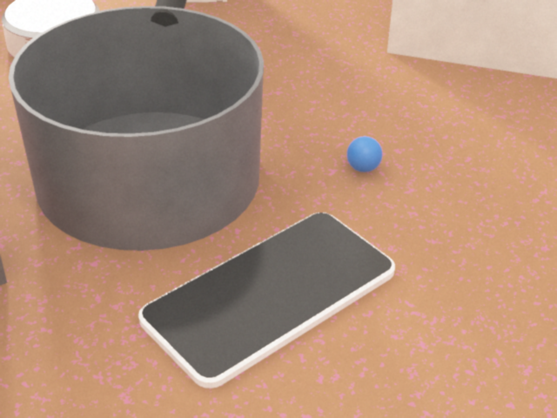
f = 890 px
From where this photo was taken, how far away is the phone at (264, 298)? Say it as you would aloud. -> Fifty-six centimetres.
Work out how far the ball at (364, 154) is from the camera's viewpoint. Say it as you would aloud. -> Sixty-five centimetres.
Estimate depth: the pot at (141, 94). Say it as you would aloud. -> Seventy-one centimetres.
Pixel (452, 124) closer than 30 centimetres to the lens? (Y/N) -> N.
